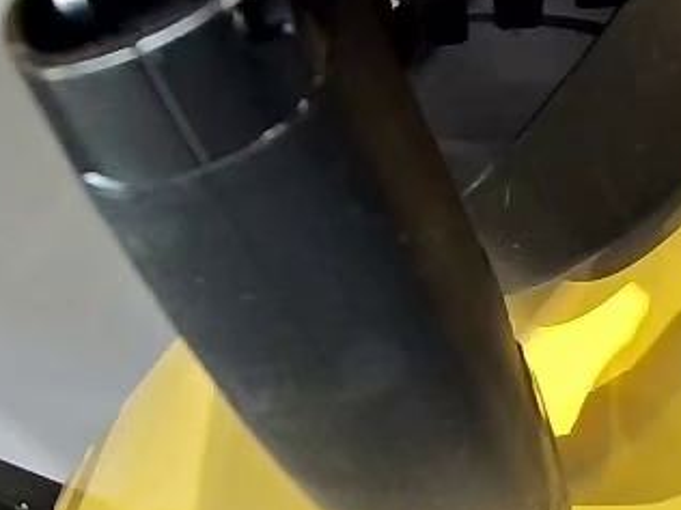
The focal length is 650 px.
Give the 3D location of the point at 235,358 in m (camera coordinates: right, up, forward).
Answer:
(-0.010, -0.010, 0.067)

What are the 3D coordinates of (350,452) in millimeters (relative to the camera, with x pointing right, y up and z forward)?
(1, -21, 74)

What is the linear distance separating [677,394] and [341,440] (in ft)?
0.25

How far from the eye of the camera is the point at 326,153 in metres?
0.05

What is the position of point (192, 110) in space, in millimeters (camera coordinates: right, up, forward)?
(-11, 11, 52)

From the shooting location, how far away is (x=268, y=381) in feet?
0.22

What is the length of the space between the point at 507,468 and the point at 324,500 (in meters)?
0.02

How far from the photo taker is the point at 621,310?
0.14 meters

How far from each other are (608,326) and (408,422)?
8.7 cm

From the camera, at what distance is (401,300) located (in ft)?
0.21

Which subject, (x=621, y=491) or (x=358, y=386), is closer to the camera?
(x=358, y=386)

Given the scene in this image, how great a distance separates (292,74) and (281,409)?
0.04m

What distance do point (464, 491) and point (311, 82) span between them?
5.3cm

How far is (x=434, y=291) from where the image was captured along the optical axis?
65 millimetres

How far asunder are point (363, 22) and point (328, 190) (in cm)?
1.5

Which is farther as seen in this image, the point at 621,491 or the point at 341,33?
the point at 621,491

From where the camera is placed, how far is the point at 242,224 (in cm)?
5.7

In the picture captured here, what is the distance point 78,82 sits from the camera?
52 mm

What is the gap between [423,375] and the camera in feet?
0.22

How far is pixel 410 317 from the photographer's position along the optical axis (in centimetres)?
6.4

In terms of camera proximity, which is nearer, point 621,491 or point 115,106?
point 115,106
